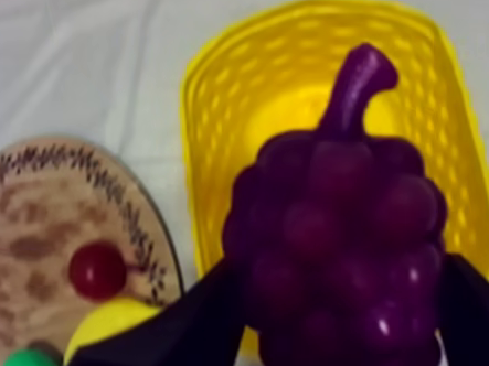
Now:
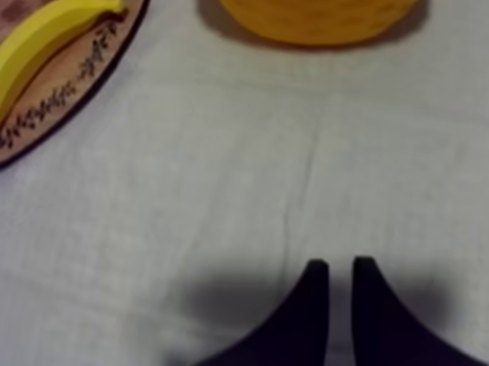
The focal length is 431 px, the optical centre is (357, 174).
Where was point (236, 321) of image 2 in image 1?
out of view
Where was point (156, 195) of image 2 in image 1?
out of view
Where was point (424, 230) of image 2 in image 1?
out of view
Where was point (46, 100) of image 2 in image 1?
out of view
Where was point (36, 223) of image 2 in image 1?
out of view
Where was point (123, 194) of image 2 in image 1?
out of view
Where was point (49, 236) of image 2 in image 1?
out of view
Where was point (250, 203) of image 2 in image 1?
out of view
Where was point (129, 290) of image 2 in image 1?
out of view
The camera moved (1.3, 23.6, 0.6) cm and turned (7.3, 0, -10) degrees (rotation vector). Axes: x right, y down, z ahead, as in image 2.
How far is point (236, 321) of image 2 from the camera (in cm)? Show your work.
Same point in image 1: out of view, so can't triangulate
Estimated depth ≈ 23.5 cm
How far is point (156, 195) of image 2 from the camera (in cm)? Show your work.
Same point in image 1: out of view, so can't triangulate
Estimated depth ≈ 25.5 cm
